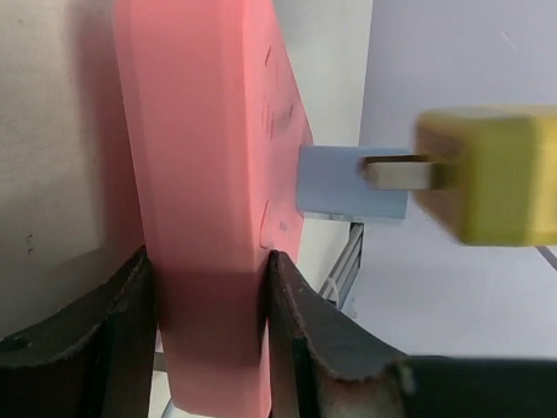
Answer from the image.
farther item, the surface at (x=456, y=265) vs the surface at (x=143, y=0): the surface at (x=456, y=265)
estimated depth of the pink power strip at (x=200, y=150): 4.3 inches
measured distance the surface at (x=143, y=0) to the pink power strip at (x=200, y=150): 1.4 inches
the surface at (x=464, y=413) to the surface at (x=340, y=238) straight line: 19.6 inches
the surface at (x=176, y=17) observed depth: 3.9 inches
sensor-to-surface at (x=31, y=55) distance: 4.1 inches
